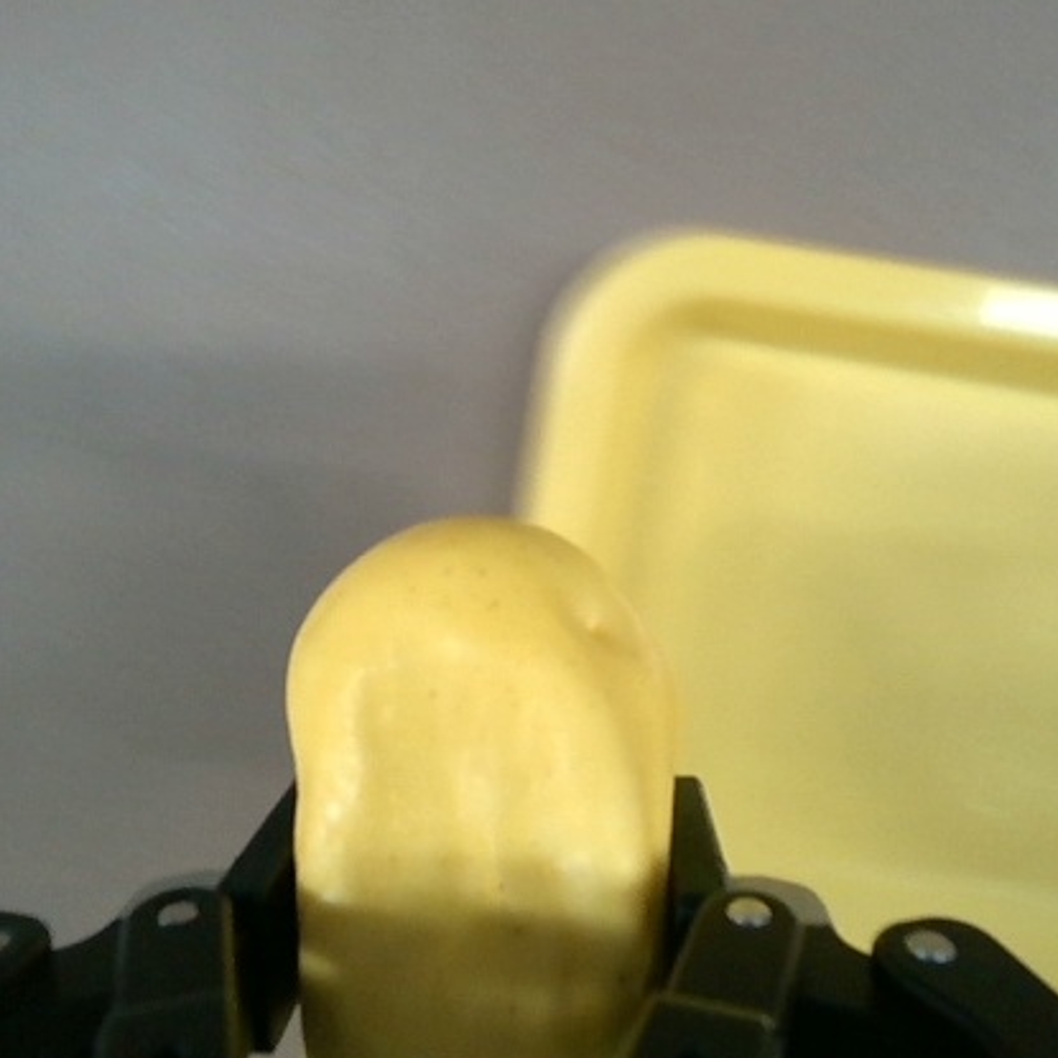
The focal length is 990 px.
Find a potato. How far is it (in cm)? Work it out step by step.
Location: (480, 689)
Edge pixels: (299, 806), (669, 806)
Apparent span = 669 - 299 = 370 px
True span: about 4.7 cm
Distance from the camera = focal length * true span / apparent span = 990 * 4.7 / 370 = 12.6 cm
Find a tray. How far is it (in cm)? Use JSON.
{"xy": [990, 559], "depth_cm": 25.7}
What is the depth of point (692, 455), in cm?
26.7
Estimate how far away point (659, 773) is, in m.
0.129
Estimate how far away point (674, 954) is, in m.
0.123
